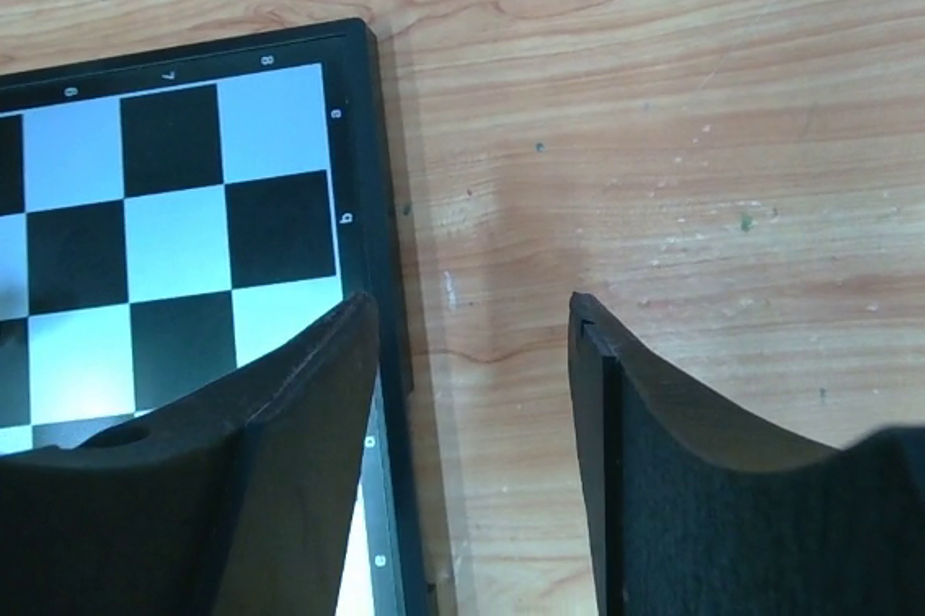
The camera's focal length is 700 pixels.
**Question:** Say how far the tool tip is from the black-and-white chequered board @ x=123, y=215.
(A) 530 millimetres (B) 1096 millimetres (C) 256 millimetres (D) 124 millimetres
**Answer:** D

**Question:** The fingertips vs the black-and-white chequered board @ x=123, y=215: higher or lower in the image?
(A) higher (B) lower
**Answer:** B

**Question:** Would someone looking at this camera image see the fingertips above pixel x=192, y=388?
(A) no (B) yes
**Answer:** B

